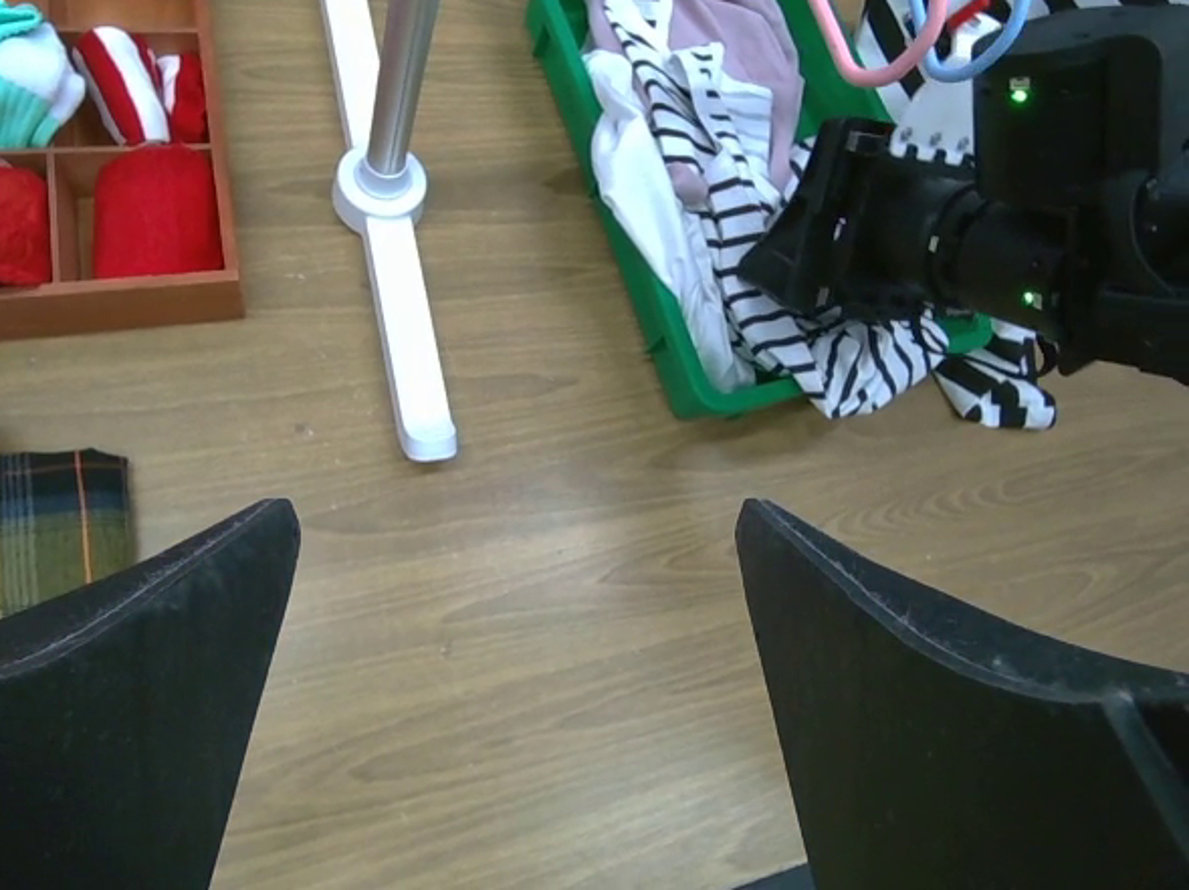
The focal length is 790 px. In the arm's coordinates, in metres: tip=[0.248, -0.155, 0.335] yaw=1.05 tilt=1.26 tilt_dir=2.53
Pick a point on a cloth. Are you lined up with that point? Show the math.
Cloth: at (3, 97)
Spot straight below the gripper: (375, 657)
Offset right in the picture ~ -0.219 m
Offset up in the picture ~ 0.270 m
Picture right, in the arm's axes = (cos(yaw), sin(yaw)) = (cos(1.05), sin(1.05)) = (0.498, 0.867)
Picture up, in the arm's axes = (-sin(yaw), cos(yaw)) = (-0.867, 0.498)
Move = offset right * picture right + offset up * picture up = -0.219 * (0.498, 0.867) + 0.270 * (-0.867, 0.498) = (-0.343, -0.055) m
Target = tip + move = (0.248, -0.155) + (-0.343, -0.055) = (-0.095, -0.210) m
Distance to move = sqrt((-0.343)**2 + (-0.055)**2) = 0.347 m
Lined up (within 0.02 m)? 0.347 >= 0.02, so no
